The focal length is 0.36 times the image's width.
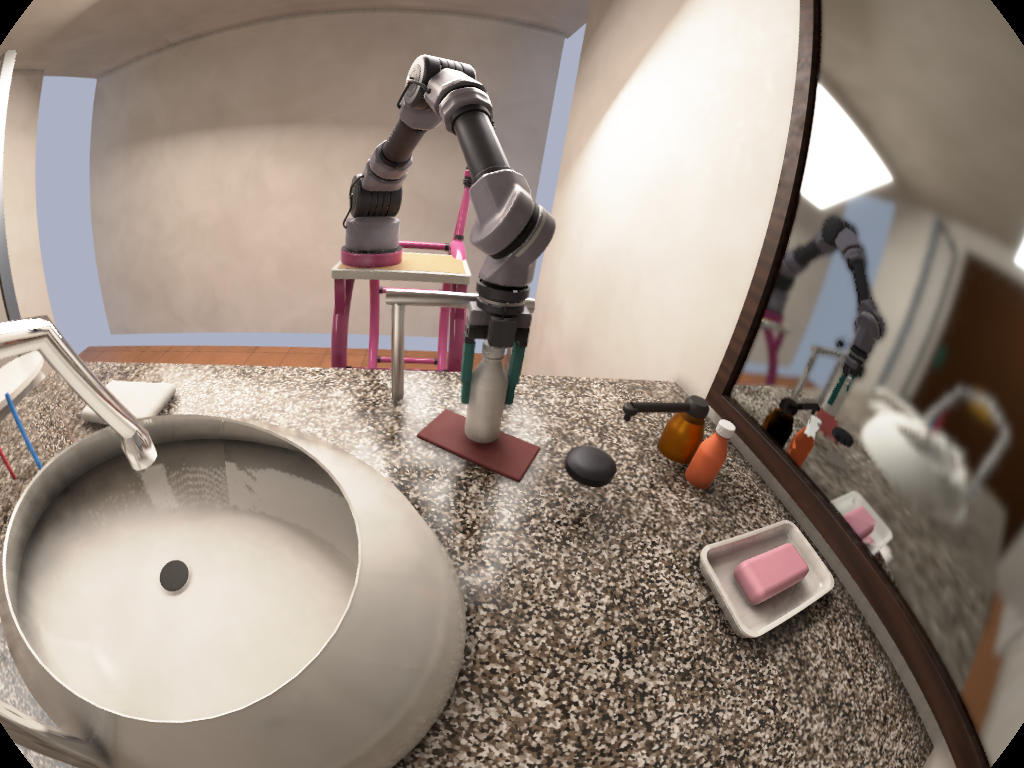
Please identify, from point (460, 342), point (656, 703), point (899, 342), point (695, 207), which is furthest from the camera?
point (460, 342)

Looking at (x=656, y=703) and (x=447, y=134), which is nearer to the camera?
(x=656, y=703)

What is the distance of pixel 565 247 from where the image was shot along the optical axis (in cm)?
166.1

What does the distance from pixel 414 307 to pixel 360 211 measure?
196.0 cm

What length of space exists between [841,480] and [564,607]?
476mm

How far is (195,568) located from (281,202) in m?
2.704

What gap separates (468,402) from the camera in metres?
0.540

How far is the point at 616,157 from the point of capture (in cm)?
115.4

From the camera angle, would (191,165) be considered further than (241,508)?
Yes

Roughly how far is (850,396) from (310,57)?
3.181 meters

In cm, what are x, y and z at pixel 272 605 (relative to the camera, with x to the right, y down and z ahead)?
(-24.8, 22.9, 27.8)

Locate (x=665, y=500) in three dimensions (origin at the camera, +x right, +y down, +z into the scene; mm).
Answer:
(239, 182, 524)

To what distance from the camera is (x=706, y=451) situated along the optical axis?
53.0 cm

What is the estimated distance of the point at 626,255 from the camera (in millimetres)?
1132

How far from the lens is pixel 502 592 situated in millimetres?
365

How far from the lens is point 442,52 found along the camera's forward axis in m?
1.767

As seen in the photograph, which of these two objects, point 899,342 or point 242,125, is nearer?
point 899,342

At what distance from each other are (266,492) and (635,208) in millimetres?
1213

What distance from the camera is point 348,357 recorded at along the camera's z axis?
8.010ft

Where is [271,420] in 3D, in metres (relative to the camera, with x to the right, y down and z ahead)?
(-0.404, 0.061, 0.529)

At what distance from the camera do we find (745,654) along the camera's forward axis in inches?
11.66

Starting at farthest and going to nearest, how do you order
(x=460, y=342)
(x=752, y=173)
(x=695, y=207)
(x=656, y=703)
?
1. (x=460, y=342)
2. (x=695, y=207)
3. (x=752, y=173)
4. (x=656, y=703)

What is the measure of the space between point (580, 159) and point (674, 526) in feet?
5.209
